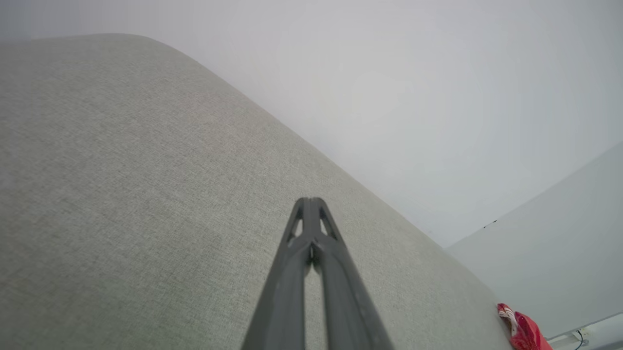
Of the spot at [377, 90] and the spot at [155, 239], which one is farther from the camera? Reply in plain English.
Depth comparison of the spot at [155, 239] and the spot at [377, 90]: the farther is the spot at [377, 90].
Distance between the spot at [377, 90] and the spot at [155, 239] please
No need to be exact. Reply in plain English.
Measured in 3D, the distance from the spot at [377, 90] to the spot at [155, 239] is 562 millimeters.
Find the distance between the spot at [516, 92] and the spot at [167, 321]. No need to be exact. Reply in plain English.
As the crow flies, the spot at [516, 92] to the spot at [167, 321] is 754 millimeters.
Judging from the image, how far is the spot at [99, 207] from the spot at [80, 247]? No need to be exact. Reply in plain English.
The spot at [80, 247] lies at a distance from the spot at [99, 207] of about 30 millimeters.
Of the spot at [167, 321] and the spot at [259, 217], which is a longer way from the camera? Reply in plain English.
Of the spot at [167, 321] and the spot at [259, 217], the one sitting further away is the spot at [259, 217].
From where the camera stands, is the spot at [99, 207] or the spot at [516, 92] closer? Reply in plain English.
Measured from the camera, the closer of the spot at [99, 207] and the spot at [516, 92] is the spot at [99, 207].
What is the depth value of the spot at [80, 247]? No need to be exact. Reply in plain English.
As far as I can tell, the spot at [80, 247] is 145 millimeters from the camera.
